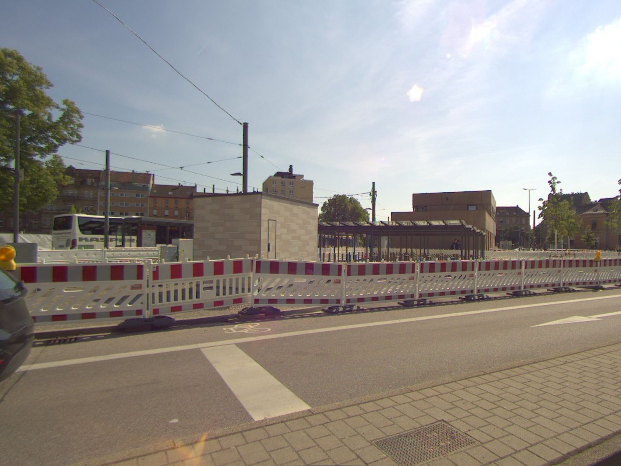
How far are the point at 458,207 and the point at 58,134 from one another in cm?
4237

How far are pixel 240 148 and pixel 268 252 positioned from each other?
28.1ft

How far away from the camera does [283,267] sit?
8.21 m

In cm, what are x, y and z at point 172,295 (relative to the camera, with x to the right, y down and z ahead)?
(-392, 171, 1112)

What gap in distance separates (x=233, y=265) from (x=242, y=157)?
12.0 meters

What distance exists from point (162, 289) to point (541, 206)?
22007 mm

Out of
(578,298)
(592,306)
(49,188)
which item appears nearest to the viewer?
(592,306)

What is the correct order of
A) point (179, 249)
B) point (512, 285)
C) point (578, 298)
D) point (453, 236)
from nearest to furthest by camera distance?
point (578, 298) → point (512, 285) → point (179, 249) → point (453, 236)

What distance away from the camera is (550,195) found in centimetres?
2290

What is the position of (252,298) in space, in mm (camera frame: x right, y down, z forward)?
(-1183, 1294, 7947)

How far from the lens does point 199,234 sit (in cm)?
1263

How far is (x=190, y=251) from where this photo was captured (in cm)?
1275

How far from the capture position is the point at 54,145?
44741 millimetres

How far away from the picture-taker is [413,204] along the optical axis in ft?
154

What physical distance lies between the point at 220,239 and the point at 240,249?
850mm

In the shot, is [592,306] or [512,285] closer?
[592,306]

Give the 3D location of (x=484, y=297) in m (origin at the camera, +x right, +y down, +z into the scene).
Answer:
(4.73, 1.68, 10.10)

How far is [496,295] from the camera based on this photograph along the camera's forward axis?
10683 mm

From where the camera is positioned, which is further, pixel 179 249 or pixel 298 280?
pixel 179 249

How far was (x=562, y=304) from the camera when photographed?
28.7 ft

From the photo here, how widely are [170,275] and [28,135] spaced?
43.9m

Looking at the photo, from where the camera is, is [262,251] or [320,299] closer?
[320,299]

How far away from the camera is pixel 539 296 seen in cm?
1030
